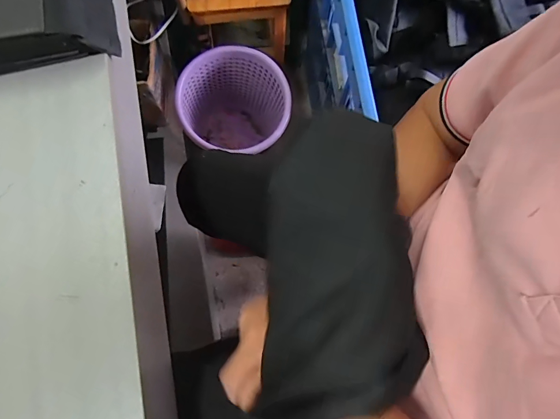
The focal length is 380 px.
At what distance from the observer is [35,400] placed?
0.322 m

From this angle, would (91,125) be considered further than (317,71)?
No

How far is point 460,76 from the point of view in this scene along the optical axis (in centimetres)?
34.0

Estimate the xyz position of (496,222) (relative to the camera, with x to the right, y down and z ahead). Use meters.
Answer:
(0.137, 0.009, 0.250)

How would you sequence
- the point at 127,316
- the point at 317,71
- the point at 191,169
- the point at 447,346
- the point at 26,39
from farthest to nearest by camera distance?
1. the point at 317,71
2. the point at 191,169
3. the point at 26,39
4. the point at 127,316
5. the point at 447,346

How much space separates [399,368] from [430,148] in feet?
0.731

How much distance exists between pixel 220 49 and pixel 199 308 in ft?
2.034

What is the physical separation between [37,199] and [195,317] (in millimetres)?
517

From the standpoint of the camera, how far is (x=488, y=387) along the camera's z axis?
253mm

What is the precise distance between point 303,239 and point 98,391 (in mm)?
241

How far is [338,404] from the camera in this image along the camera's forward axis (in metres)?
0.227

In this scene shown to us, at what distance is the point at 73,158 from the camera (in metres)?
0.390

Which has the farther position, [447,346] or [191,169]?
[191,169]

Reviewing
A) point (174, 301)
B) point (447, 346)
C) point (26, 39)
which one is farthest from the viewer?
point (174, 301)

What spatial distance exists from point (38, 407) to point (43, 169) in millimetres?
231

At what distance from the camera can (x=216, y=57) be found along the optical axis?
3.067 feet

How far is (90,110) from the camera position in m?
0.406

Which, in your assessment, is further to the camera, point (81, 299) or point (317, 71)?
point (317, 71)

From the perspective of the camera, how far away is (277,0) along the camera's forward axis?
2.713 feet

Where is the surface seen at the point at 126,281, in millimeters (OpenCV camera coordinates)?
(-148, 69, 353)

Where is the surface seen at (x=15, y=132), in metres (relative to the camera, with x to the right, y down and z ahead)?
(-0.293, -0.085, 0.403)

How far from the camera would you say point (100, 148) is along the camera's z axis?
391 millimetres

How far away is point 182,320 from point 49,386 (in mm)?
482
